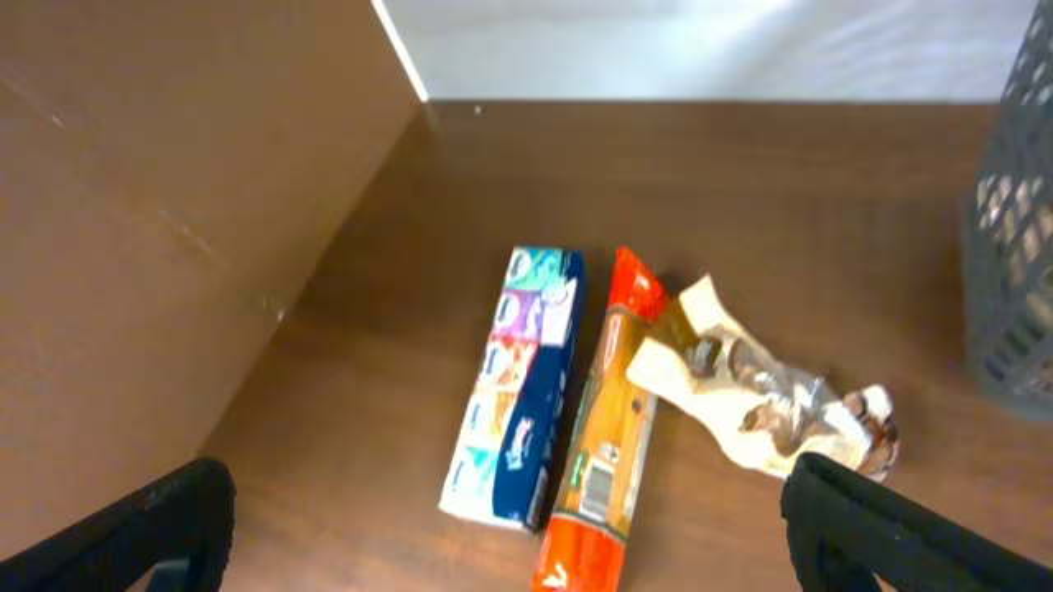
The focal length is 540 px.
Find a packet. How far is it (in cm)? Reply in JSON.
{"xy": [583, 548], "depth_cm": 38.1}
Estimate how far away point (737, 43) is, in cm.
61.6
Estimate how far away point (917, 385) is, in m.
0.435
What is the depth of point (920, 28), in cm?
53.6
